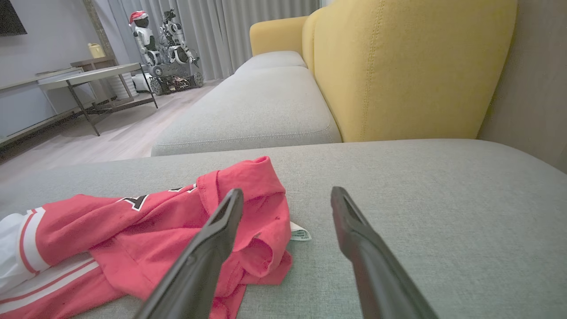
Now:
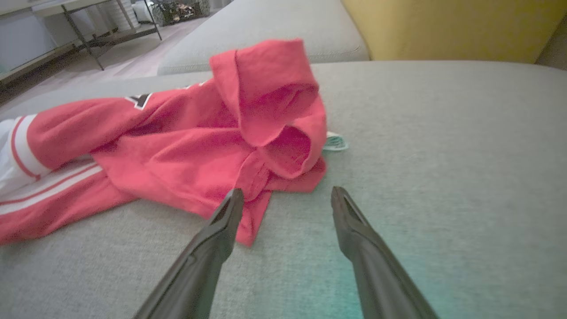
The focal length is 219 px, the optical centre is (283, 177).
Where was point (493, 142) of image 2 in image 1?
[430, 227]
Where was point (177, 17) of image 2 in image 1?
[173, 88]
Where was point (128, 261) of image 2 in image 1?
out of view
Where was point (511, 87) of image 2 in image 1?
[448, 169]
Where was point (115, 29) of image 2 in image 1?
[114, 97]
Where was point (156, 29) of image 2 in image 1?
[152, 98]
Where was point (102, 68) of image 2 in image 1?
[98, 134]
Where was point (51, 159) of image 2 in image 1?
[54, 257]
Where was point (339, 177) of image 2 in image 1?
[304, 267]
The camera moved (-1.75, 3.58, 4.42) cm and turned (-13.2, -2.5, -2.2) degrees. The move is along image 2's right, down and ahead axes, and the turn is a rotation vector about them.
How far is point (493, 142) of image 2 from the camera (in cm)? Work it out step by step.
Match in image 1: (430, 227)
Lens distortion: too large to triangulate
Depth ≈ 18.1 cm
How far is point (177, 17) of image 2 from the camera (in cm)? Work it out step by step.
Match in image 1: (173, 88)
Lens distortion: small
Corrected for the turn = (173, 88) rotated by (13.2, 2.5, 2.2) degrees = (176, 20)
Disparity in y = 20 − 17 = 3 px, too small to triangulate
Depth ≈ 262.9 cm
